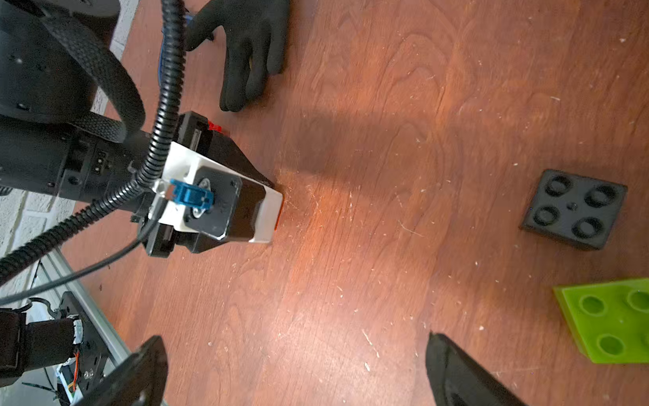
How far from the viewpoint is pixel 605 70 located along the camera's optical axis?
0.168 m

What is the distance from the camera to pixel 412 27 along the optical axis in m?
0.226

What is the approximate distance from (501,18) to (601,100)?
0.261ft

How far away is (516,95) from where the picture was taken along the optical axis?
0.186 meters

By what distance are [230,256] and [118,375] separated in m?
0.217

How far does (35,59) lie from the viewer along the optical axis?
103 mm

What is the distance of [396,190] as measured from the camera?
210 millimetres

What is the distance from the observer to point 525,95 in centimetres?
18.3

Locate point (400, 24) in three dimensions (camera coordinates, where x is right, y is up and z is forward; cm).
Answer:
(6.3, 14.2, 23.3)

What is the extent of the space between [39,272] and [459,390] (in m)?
0.810

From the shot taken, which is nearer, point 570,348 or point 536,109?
point 570,348

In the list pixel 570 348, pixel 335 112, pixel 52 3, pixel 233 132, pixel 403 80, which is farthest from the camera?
pixel 233 132

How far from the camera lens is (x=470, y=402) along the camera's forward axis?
0.084m

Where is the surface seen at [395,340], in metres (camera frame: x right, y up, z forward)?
(0.048, -0.090, 0.194)

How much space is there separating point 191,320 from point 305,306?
0.154 meters

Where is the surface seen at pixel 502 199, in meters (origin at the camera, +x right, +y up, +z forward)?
(0.110, 0.002, 0.179)

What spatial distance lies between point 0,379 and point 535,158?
601 mm

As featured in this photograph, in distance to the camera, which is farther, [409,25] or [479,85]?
[409,25]

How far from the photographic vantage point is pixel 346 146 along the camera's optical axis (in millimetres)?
236

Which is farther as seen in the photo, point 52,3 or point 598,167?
point 598,167

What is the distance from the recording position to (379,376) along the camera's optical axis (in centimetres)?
19.4

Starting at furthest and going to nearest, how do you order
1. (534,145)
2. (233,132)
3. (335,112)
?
(233,132) > (335,112) > (534,145)

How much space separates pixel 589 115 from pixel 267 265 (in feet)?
0.811
